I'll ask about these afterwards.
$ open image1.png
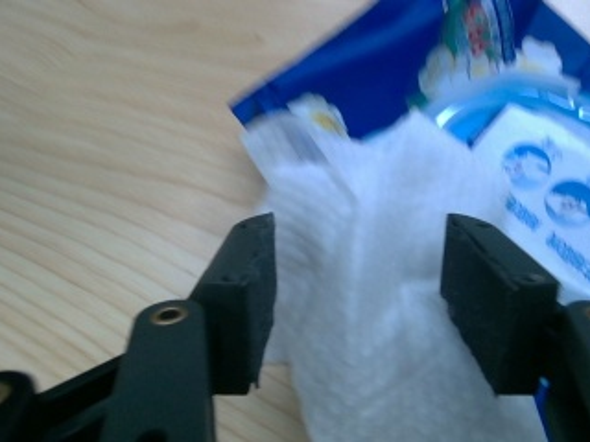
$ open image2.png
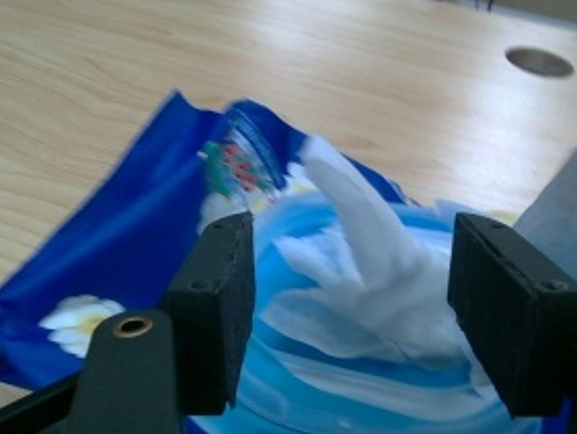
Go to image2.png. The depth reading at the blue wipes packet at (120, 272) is 0.125 meters.
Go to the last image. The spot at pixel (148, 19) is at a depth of 0.330 meters.
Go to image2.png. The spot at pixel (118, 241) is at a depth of 0.127 meters.
